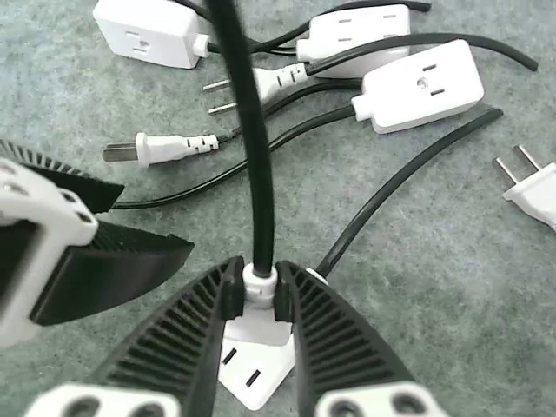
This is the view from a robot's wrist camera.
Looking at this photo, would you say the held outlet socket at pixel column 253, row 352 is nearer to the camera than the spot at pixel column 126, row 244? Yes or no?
No
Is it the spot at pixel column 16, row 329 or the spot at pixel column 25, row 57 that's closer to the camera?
That's the spot at pixel column 16, row 329.
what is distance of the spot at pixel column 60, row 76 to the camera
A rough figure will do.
It's about 233 millimetres away.
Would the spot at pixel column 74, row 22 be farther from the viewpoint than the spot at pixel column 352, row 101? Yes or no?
Yes
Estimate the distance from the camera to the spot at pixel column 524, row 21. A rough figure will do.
Maybe 221 millimetres.
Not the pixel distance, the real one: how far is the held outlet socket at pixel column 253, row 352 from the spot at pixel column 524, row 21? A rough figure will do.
Roughly 229 millimetres in a straight line.
